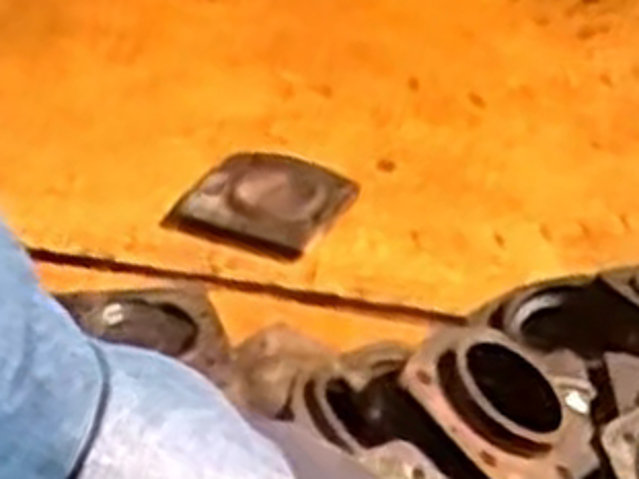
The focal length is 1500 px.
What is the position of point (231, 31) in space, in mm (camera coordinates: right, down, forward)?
(-127, -298, 2153)

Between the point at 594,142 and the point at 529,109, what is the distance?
0.330 feet

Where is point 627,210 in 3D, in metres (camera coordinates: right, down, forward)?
(0.333, -0.031, 1.643)

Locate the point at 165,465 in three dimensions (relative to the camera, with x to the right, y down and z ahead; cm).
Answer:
(-3.8, 5.5, 36.7)

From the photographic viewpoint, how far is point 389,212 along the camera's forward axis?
1658mm

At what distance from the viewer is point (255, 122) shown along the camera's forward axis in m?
1.866

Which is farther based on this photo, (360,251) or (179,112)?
(179,112)

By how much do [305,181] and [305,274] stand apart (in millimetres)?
202

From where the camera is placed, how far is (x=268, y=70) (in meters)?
1.991

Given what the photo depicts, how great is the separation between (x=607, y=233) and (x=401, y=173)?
250mm

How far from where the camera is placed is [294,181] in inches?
67.26

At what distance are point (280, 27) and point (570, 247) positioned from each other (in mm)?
730

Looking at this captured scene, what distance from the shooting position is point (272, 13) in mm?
2232

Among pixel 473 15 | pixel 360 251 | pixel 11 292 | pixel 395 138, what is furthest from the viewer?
pixel 473 15

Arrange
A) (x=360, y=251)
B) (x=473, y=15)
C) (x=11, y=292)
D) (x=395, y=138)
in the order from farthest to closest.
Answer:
(x=473, y=15), (x=395, y=138), (x=360, y=251), (x=11, y=292)

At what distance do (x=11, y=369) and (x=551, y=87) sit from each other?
1.598 m

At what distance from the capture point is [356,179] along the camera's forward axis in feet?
5.694

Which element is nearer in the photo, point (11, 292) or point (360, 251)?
point (11, 292)

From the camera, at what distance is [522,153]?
5.721 ft

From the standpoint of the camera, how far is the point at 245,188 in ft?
5.494

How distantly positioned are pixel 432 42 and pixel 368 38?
8.9 centimetres

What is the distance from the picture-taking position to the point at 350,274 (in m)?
1.521
